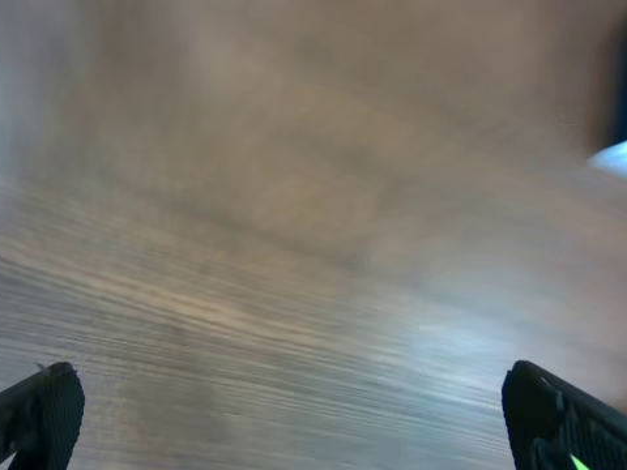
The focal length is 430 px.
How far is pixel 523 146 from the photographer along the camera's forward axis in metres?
0.275

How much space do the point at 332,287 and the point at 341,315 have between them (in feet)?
0.051

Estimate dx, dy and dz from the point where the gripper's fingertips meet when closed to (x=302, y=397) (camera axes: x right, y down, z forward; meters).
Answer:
(-0.001, 0.049, 0.120)

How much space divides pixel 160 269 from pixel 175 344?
1.38 inches

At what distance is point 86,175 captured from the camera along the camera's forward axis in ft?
0.587

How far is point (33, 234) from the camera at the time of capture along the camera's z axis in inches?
6.72

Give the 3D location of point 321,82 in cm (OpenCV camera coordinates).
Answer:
(0.4, -8.0, 22.2)

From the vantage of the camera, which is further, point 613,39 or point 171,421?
point 613,39

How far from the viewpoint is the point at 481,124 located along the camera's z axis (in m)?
0.262

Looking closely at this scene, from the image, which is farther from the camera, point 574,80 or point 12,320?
point 574,80

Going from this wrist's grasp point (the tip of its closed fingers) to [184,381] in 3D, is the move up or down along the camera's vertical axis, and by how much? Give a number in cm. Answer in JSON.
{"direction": "down", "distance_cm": 3.4}

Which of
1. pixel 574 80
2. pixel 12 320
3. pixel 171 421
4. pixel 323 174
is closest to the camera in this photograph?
pixel 12 320

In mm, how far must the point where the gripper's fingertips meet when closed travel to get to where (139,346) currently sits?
117

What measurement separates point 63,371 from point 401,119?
20.7cm

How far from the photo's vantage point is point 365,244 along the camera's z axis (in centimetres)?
23.0

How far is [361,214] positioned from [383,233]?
17mm

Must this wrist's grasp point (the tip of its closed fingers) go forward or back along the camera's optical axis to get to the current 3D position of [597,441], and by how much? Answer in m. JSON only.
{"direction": "back", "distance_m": 0.026}

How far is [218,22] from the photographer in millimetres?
202

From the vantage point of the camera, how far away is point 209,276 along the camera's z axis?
19.8 centimetres

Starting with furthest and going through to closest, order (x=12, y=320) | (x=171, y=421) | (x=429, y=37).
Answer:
(x=429, y=37)
(x=171, y=421)
(x=12, y=320)

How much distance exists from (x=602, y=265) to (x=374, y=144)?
0.637ft

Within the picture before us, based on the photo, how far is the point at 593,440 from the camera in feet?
0.229

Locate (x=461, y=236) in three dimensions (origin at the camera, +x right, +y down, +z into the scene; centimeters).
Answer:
(8.7, 0.1, 25.5)

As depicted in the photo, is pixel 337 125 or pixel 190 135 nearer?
pixel 190 135

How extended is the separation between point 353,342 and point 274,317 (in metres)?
0.046

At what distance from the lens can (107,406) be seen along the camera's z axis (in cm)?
18.0

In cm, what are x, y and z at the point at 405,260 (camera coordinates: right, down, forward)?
(5.1, 1.4, 24.0)
